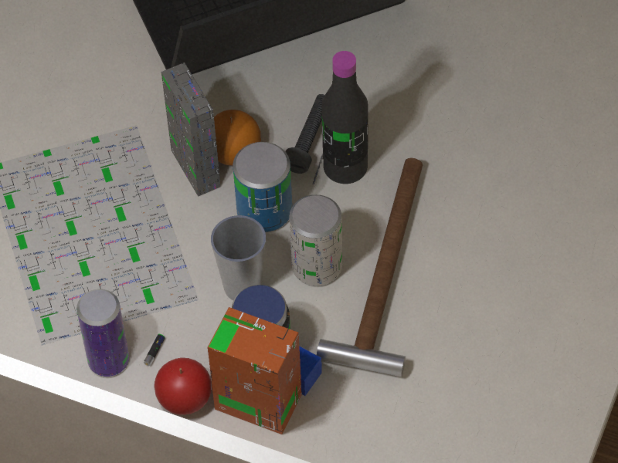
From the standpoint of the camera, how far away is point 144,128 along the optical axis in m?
2.938

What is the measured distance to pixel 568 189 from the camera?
112.91 inches

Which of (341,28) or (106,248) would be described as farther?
(341,28)

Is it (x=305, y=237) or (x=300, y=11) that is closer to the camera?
(x=305, y=237)

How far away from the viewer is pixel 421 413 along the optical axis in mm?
2686

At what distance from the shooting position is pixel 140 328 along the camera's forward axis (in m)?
2.763

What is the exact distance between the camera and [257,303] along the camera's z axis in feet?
8.700

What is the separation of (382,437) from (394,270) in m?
0.238

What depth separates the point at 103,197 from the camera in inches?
113.25

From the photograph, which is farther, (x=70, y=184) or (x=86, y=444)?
(x=70, y=184)

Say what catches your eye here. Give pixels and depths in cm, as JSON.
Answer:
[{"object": "can", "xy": [103, 332], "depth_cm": 263.0}, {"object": "battery", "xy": [154, 349], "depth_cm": 273.3}]

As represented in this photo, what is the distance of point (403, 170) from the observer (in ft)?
9.399

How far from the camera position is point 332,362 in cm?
271.8

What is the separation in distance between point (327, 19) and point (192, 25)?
0.282 m

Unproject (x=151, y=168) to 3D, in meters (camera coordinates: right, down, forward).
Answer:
(-0.213, -0.085, 2.901)

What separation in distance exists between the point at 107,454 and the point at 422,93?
1.014 metres

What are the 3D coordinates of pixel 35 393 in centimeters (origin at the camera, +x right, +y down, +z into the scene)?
(-26.1, 15.5, 205.2)

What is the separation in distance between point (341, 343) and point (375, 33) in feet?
1.712
